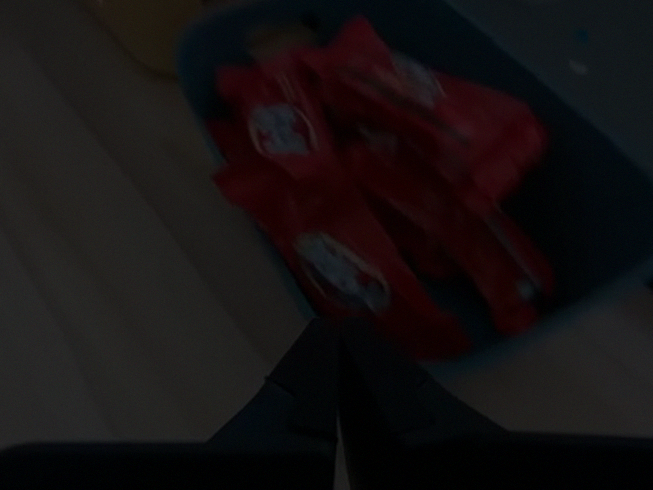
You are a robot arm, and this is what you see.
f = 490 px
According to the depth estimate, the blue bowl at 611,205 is 15.5 cm from the camera.
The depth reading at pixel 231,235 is 20.4 cm.
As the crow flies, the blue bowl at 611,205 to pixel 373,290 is 7.5 cm.
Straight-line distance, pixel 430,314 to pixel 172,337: 9.3 cm.
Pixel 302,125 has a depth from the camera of 16.6 cm.
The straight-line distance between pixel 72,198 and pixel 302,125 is 11.7 cm.
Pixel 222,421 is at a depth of 16.3 cm.
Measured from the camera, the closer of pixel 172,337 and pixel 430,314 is pixel 430,314.
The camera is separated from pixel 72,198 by 21.1 cm.
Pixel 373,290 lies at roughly 15.4 cm from the camera.
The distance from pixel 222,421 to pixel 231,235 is 7.6 cm.
